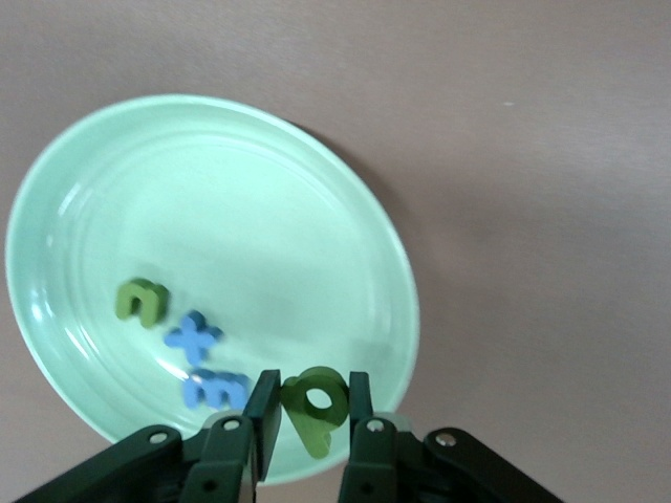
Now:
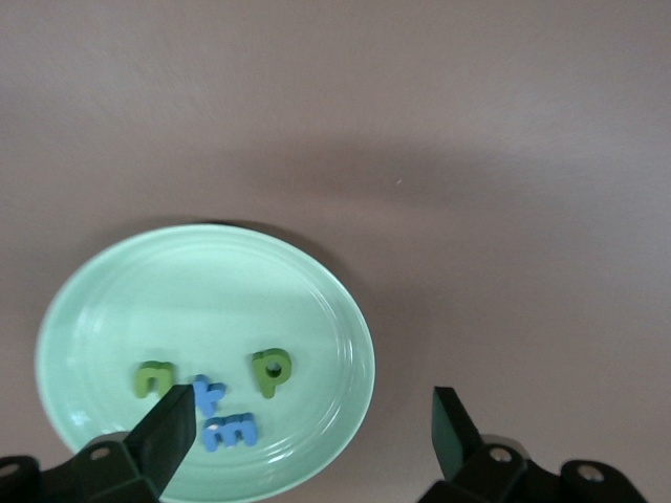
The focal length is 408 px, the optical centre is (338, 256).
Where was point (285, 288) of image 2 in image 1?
[320, 225]
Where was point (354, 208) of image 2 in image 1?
[439, 134]
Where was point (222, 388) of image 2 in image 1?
[217, 334]
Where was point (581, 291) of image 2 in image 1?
out of view
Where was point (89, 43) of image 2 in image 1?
out of view
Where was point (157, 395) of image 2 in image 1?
[140, 322]
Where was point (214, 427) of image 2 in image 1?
[198, 379]
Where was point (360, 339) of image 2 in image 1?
[403, 316]
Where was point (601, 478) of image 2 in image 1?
on the gripper
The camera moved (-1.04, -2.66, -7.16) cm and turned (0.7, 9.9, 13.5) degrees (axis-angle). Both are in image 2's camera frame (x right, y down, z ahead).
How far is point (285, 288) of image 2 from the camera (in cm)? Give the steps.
In image 1: (320, 225)
Lens distortion: small
Corrected for the turn = (320, 225) rotated by (-0.7, -9.9, -13.5) degrees = (242, 243)
Disparity in y = 243 − 288 = -45 px
Pixels from centre = 243 − 256 = -13 px
Depth = (focal length × move down − pixels from centre × move ahead) / disparity = (408 × (-2.66) − (-13) × (-7.16)) / (-45) = (-1085.28 − 93.08) / (-45) = -1178.36 / (-45) = 26.2 cm
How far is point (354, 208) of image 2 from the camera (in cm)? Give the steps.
In image 1: (439, 134)
Lens distortion: small
Corrected for the turn = (439, 134) rotated by (-0.7, -9.9, -13.5) degrees = (337, 130)
Disparity in y = 130 − 208 = -78 px
Pixels from centre = 130 − 256 = -126 px
Depth = (focal length × move down − pixels from centre × move ahead) / disparity = (408 × (-2.66) − (-126) × (-7.16)) / (-78) = (-1085.28 − 902.16) / (-78) = -1987.44 / (-78) = 25.5 cm
